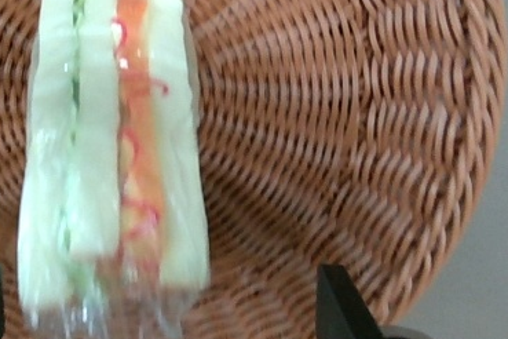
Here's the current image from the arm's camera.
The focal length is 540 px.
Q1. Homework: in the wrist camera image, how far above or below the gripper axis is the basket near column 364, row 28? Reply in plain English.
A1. In the end effector frame, the vertical misalignment between the approach axis and the basket near column 364, row 28 is 7 centimeters up.

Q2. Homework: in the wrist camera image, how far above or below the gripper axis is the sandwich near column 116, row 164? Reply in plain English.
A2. In the end effector frame, the vertical misalignment between the approach axis and the sandwich near column 116, row 164 is 4 centimeters up.

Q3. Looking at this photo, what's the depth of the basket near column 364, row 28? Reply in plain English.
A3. Seen from the camera, the basket near column 364, row 28 lies at a depth of 24 centimeters.

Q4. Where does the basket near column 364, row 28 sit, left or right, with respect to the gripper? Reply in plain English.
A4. Aligning the TCP with the basket near column 364, row 28 requires a shift to the right.

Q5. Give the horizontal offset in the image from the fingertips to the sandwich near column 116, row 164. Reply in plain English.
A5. Laterally, the sandwich near column 116, row 164 lies away from the gripper tips by 1 centimeter left.

